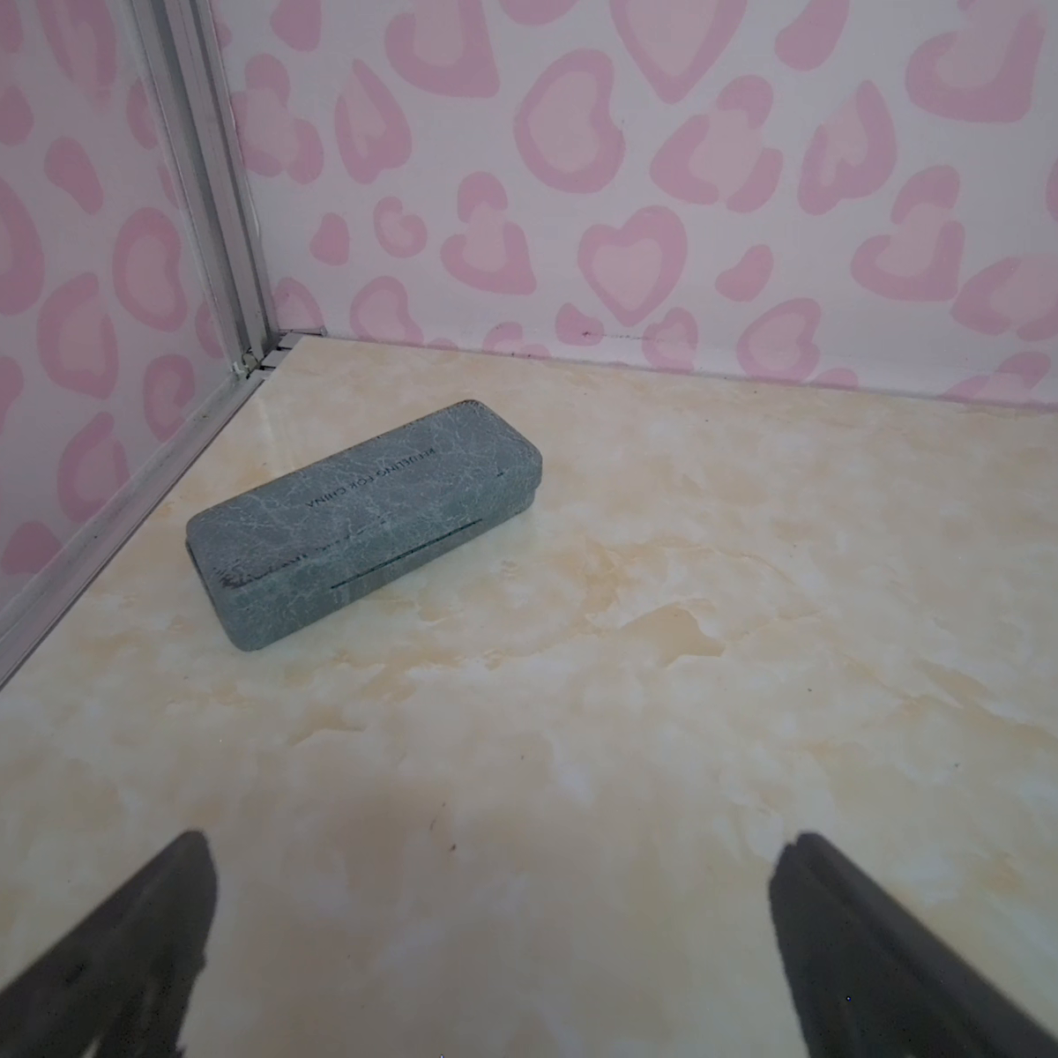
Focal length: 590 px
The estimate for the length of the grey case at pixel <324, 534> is 159 mm.
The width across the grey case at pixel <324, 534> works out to 67 mm.
